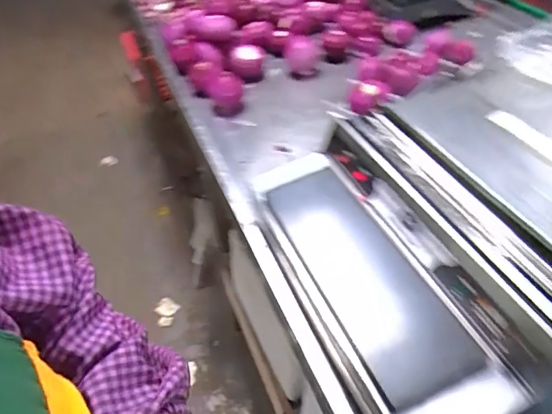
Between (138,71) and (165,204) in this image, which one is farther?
(138,71)

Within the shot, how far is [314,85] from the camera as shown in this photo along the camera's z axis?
117.9cm

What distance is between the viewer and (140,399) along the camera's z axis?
12.39 inches

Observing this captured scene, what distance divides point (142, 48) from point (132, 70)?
0.23m

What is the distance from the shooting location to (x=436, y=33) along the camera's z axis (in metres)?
1.23

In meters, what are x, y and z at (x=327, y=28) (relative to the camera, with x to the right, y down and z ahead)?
(0.150, -0.520, 1.295)

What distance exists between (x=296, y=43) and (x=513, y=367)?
0.98 m

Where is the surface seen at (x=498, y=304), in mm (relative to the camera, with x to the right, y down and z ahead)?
(263, 116, 525)

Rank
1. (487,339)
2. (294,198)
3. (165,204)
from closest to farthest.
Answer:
(487,339) < (294,198) < (165,204)

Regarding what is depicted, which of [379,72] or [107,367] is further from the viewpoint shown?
[379,72]

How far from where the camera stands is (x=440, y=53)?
3.696ft

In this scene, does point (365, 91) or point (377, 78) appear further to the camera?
point (377, 78)

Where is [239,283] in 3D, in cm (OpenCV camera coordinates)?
(-7.8, 16.6, 95.8)

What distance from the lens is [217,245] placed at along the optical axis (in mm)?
1256

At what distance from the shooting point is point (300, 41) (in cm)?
120.3

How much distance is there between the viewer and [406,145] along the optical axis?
725mm

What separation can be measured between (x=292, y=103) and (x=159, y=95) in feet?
4.56

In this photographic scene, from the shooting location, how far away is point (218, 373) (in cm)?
134.2

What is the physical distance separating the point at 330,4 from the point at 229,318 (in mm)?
1077

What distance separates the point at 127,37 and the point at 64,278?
2.33 m

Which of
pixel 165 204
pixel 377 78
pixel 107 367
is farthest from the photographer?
pixel 165 204

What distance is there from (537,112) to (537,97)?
39mm

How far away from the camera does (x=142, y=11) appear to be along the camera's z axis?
1606 mm
